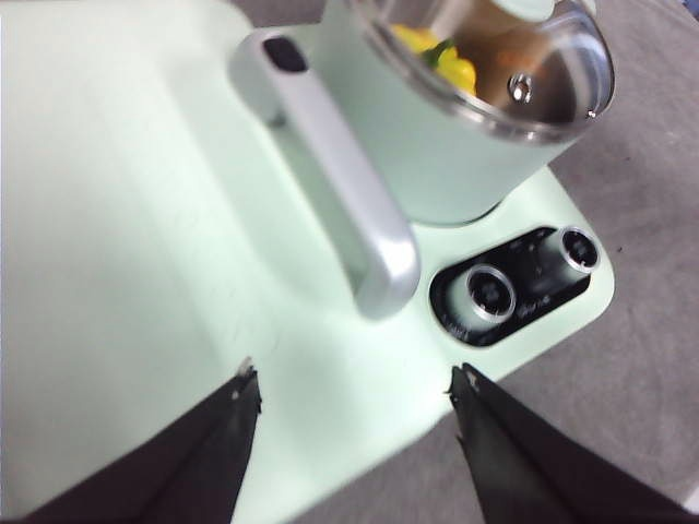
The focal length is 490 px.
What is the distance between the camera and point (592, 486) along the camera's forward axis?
2.82 inches

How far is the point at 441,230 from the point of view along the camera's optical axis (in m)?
0.297

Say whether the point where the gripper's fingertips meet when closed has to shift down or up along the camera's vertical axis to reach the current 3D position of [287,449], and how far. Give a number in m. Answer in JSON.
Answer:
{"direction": "down", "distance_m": 0.040}

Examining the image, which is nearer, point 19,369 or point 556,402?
point 19,369

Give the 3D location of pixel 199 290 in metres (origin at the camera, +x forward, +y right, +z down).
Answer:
(0.198, -0.063, 0.011)

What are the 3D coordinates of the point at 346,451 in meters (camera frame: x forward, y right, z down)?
(0.194, -0.004, 0.074)

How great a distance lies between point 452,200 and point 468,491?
0.558 feet

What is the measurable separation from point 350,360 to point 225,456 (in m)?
0.114

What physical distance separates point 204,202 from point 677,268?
1.444 feet

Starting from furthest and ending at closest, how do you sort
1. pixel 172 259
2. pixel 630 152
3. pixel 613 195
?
1. pixel 630 152
2. pixel 613 195
3. pixel 172 259

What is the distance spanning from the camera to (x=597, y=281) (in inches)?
13.10

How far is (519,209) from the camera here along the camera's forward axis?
332mm

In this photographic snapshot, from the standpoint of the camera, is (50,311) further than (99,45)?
No

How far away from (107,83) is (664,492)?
42.3cm

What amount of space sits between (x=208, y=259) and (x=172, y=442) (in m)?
0.126

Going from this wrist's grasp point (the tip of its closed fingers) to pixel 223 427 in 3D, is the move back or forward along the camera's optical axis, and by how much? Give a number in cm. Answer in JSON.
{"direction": "back", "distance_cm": 2.7}

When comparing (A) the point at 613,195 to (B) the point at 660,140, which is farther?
(B) the point at 660,140

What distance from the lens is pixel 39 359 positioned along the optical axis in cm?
16.8

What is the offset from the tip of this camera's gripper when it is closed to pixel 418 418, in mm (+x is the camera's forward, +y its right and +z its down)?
(89, 25, 37)

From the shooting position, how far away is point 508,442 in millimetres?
86

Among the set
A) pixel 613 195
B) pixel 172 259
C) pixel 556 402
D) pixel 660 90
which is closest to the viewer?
pixel 172 259

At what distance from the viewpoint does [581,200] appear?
453mm

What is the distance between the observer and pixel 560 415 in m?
0.343

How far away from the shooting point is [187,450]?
8.4 centimetres

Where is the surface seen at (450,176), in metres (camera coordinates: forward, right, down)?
(0.256, 0.048, -0.045)

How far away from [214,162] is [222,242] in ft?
0.133

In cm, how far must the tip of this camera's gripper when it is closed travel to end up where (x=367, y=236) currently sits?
7.9
